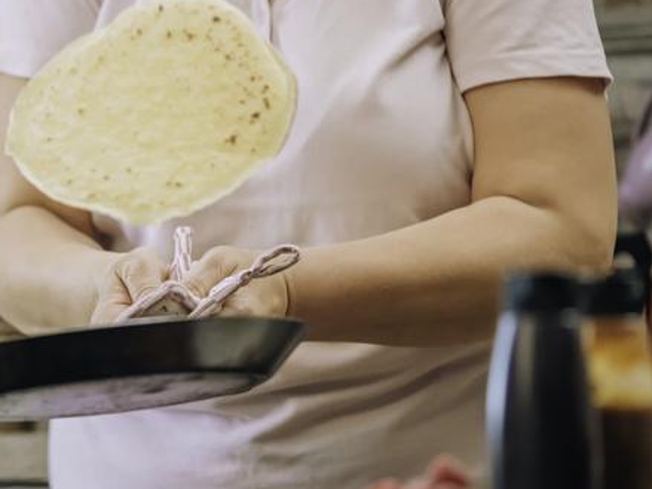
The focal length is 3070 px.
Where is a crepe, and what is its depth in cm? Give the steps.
Location: (155, 110)
Opposite edges: (12, 158), (285, 66)
Apparent size = √((285 − 12)² + (158 − 66)²) = 288 px
Actual size ≈ 19.5 cm
Distance from the camera = focal length × actual size / apparent size = 3070 × 19.5 / 288 = 207.9 cm
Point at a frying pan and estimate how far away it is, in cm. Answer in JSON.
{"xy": [107, 367], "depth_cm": 178.8}
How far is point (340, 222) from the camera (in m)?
2.143
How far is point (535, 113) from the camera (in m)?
2.114
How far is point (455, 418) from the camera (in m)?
2.165
